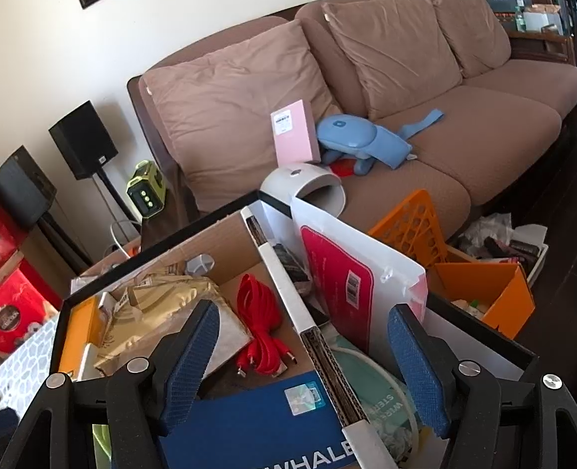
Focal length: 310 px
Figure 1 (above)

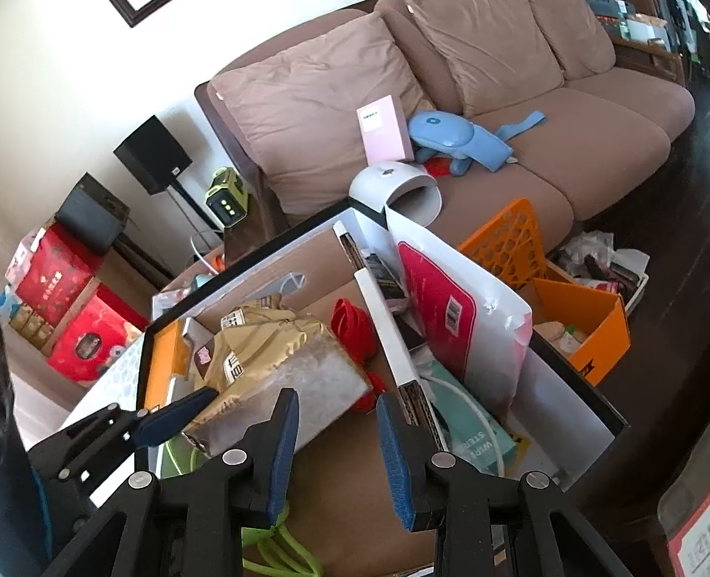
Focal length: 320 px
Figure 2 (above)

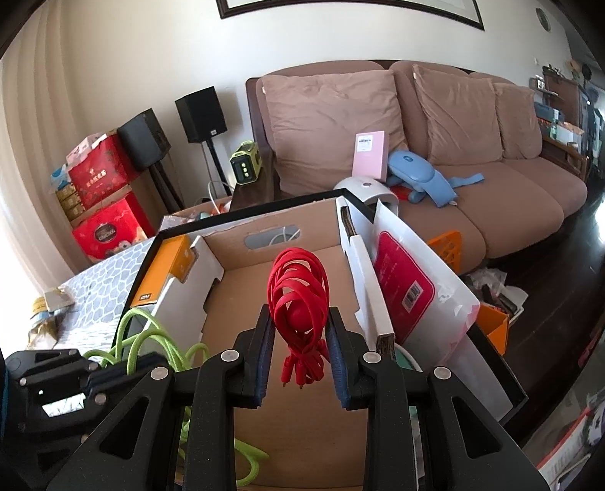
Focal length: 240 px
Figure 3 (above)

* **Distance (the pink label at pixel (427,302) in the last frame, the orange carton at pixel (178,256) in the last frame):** 10.6 inches
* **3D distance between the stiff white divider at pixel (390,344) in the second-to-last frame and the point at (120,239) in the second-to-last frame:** 41.9 inches
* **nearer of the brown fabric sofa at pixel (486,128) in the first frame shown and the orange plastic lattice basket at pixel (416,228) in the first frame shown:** the orange plastic lattice basket
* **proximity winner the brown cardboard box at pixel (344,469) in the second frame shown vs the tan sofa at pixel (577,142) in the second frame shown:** the brown cardboard box
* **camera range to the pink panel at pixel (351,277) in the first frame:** 8.4 inches
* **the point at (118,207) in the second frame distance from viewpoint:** 31.1 inches
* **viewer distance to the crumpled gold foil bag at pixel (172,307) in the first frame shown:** 6.9 inches
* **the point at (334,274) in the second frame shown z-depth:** 11.8 inches
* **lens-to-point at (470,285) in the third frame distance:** 27.3 inches
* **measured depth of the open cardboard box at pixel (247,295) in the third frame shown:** 10.0 inches
